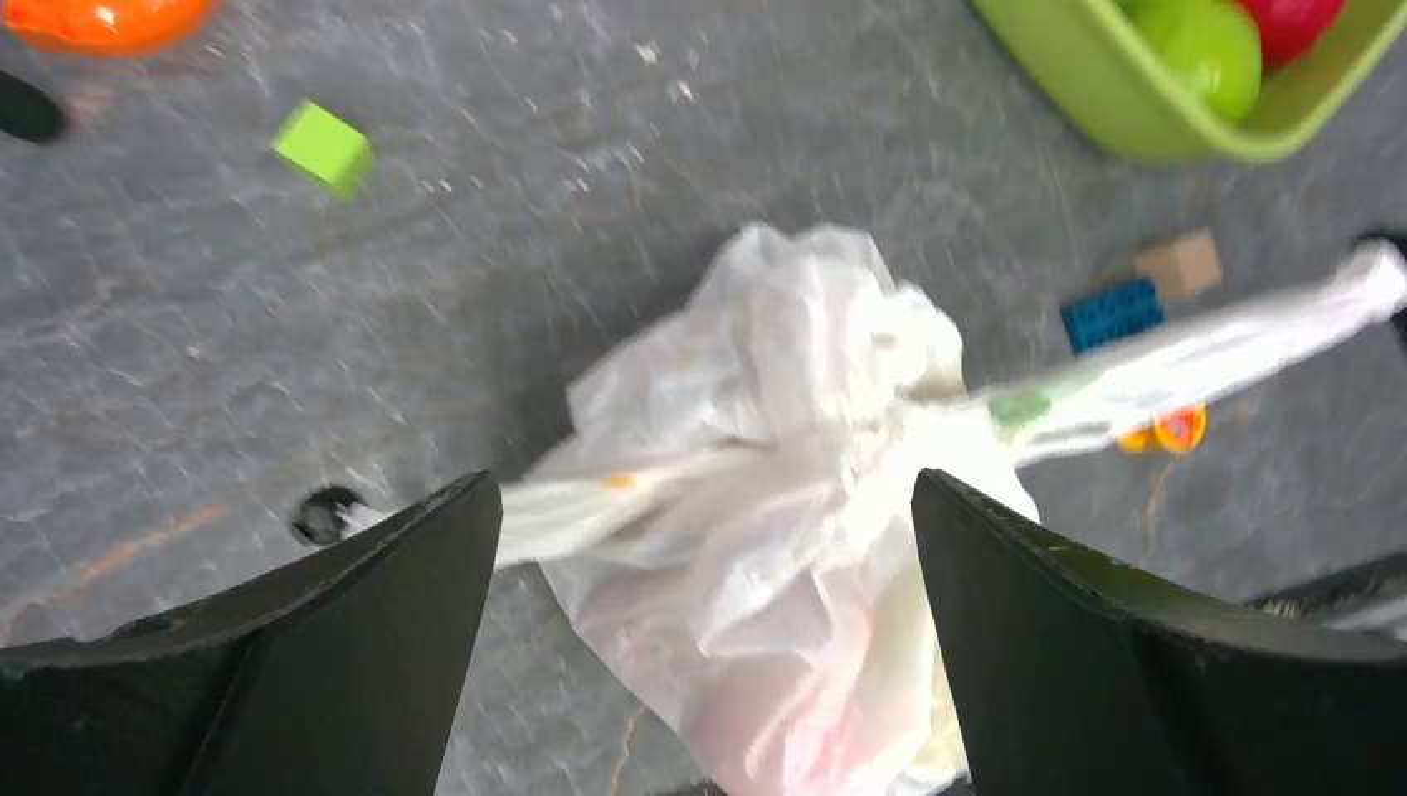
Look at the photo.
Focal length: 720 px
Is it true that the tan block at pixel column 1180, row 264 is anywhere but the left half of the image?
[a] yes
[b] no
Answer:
[a]
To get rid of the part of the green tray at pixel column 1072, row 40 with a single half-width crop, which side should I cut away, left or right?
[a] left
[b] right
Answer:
[b]
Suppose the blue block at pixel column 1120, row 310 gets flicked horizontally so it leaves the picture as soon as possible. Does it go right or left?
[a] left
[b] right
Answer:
[b]
